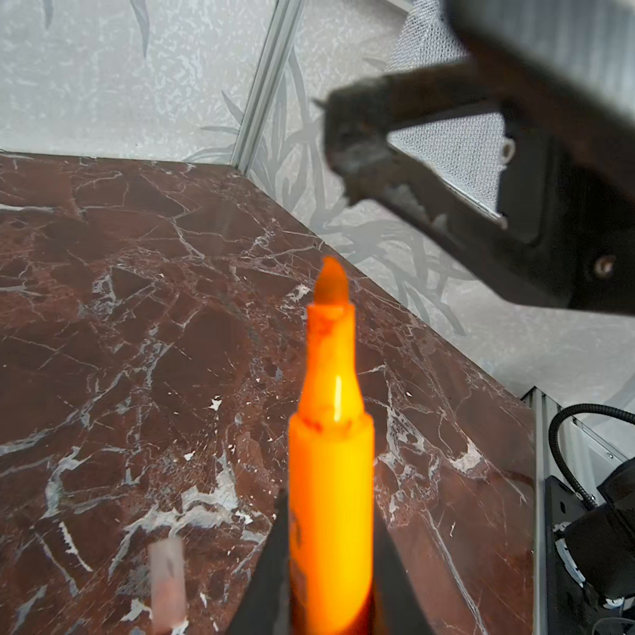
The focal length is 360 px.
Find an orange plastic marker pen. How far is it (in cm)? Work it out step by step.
Pixel: (328, 391)
Edges: (289, 446), (373, 446)
Span in pixels = 373 − 289 = 84 px
Physical span ≈ 1.4 cm
Depth = focal length × physical span / span in pixels = 360 × 1.4 / 84 = 6.0 cm
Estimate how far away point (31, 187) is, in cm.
39.3
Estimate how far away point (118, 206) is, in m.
0.444
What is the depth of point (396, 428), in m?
0.390
